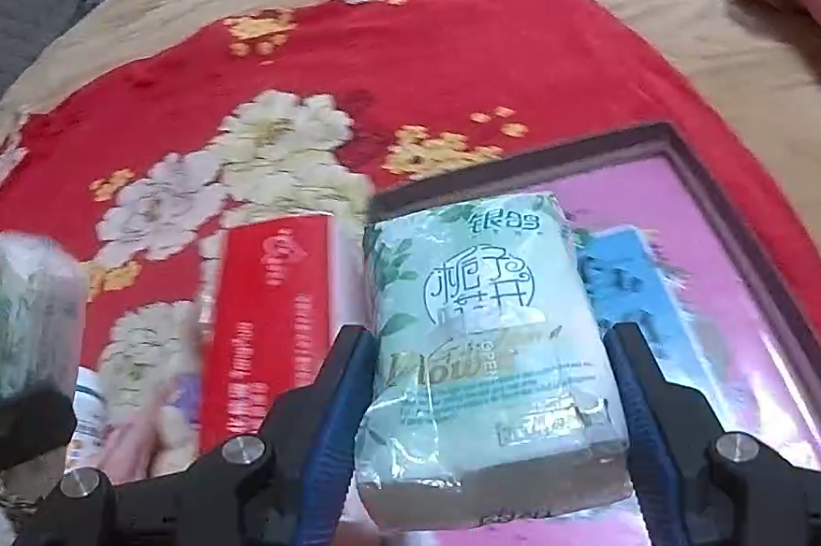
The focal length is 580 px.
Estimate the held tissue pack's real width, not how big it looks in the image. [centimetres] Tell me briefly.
The held tissue pack has a width of 4.5 cm.
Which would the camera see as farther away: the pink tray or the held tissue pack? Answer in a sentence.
For the pink tray versus the held tissue pack, the deeper object is the pink tray.
